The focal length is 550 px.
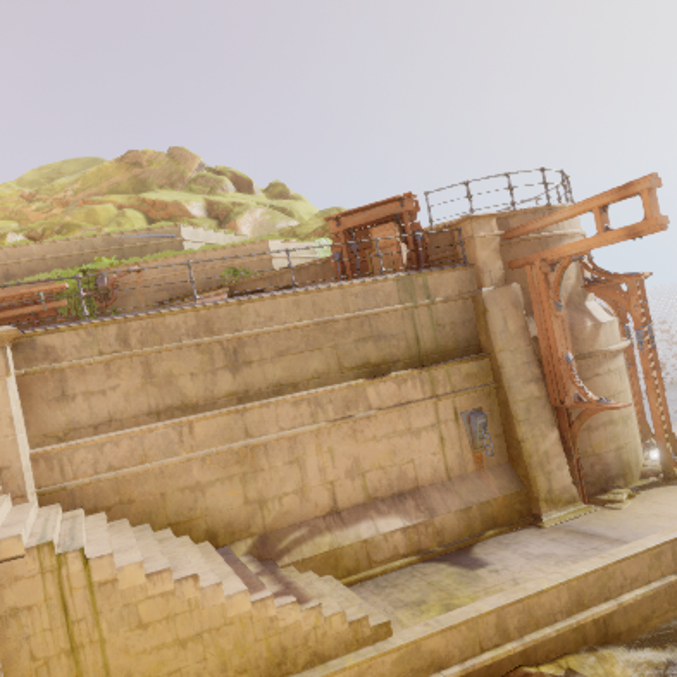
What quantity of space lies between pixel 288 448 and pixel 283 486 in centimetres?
75

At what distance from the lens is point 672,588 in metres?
11.1

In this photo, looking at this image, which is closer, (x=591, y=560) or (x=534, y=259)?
(x=591, y=560)

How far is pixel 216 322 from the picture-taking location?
10.7 m

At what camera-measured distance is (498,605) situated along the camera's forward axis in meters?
9.34

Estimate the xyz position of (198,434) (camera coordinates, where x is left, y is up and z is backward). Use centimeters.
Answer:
(270, -186, -1019)

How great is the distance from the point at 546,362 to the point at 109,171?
84.5ft

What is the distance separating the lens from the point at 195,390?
10432 millimetres

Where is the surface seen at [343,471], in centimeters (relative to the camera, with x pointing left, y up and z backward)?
(-3, -276, -1146)

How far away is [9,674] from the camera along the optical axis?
6.26 metres

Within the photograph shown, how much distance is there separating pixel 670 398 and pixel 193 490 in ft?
109

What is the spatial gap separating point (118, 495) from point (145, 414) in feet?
5.07

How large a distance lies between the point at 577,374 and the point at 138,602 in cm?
1110

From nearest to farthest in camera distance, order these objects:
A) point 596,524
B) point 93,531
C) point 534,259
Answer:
point 93,531 → point 596,524 → point 534,259

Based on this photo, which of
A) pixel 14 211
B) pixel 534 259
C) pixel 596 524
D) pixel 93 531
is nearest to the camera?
pixel 93 531

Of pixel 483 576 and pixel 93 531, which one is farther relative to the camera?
pixel 483 576

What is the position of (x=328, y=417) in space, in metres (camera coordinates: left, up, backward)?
(0.28, -1.65, -11.42)

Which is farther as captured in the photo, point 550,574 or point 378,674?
point 550,574

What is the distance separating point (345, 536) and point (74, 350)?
636 cm

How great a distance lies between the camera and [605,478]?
14062mm

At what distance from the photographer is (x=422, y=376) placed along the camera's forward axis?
1251cm

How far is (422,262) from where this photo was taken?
14.1m

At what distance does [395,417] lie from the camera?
39.7ft
